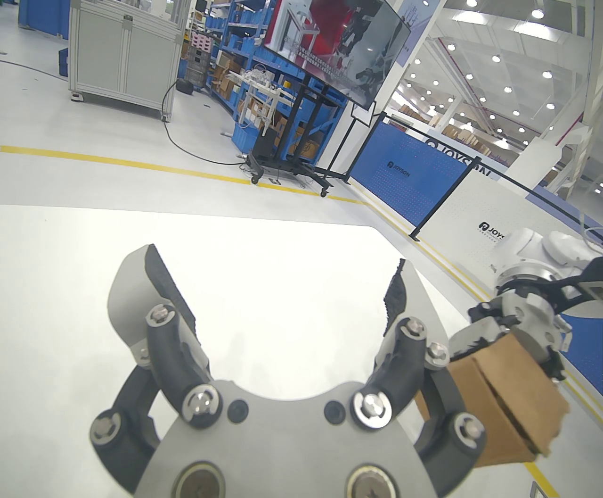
1. Please tell me the depth of point (85, 337) as seen from the camera. [feet]
0.7
2. Does the carton near (504, 400) or point (206, 223) sit farther from the camera?
point (206, 223)
3. How far from the camera would you say point (445, 269) is (feet)?
9.0
4. Give an estimate of the distance between point (445, 269) and the carton near (504, 400). [feet]
10.4
5. State how much farther from the camera point (344, 127) is than point (179, 23). [feet]
3.4
6. Could you estimate how far point (447, 251) is from the camera (feet)?
9.3
7. I'd like the distance from the camera to point (488, 264). [feet]
8.2
8. Now find how far point (488, 264) is from point (447, 251). [feet]
1.5
